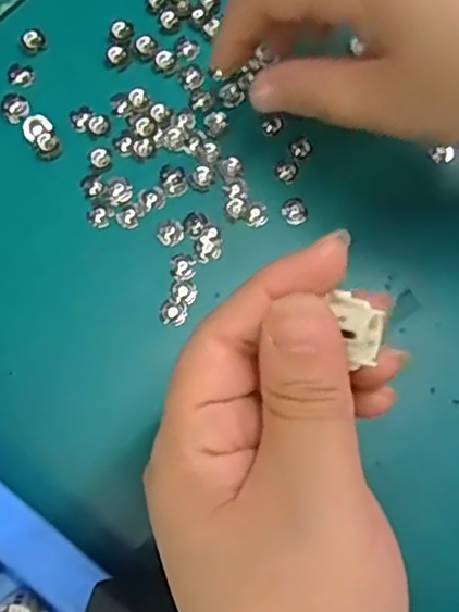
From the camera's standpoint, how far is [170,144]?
0.921 feet

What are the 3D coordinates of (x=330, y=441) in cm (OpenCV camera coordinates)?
(2.4, 3.2, 16.1)

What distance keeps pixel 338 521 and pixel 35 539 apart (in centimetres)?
10.5

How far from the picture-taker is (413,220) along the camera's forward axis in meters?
0.293

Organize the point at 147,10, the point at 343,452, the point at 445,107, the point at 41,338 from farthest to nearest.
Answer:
the point at 147,10 → the point at 41,338 → the point at 445,107 → the point at 343,452

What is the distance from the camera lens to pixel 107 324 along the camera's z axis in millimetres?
266

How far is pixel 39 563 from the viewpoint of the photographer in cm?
20.7

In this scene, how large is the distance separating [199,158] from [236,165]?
1.5 cm

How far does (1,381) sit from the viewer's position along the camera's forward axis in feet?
0.847

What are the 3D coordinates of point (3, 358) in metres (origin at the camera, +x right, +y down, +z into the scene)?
(-0.086, 0.020, 0.260)

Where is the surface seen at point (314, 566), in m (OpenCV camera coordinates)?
(0.019, 0.057, 0.147)

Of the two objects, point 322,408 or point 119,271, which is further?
point 119,271

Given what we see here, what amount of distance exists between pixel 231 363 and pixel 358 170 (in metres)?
0.142

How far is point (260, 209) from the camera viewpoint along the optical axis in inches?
10.93

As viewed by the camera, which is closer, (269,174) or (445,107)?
(445,107)

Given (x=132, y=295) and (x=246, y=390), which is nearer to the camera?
(x=246, y=390)

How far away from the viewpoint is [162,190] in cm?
27.6

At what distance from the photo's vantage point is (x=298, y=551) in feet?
0.486

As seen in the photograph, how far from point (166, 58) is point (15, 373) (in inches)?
5.62

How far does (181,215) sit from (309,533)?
0.511ft

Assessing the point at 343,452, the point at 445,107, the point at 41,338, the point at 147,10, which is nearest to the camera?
the point at 343,452

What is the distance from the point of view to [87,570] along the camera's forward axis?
0.208 metres

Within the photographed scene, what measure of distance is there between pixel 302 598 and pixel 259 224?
163 mm
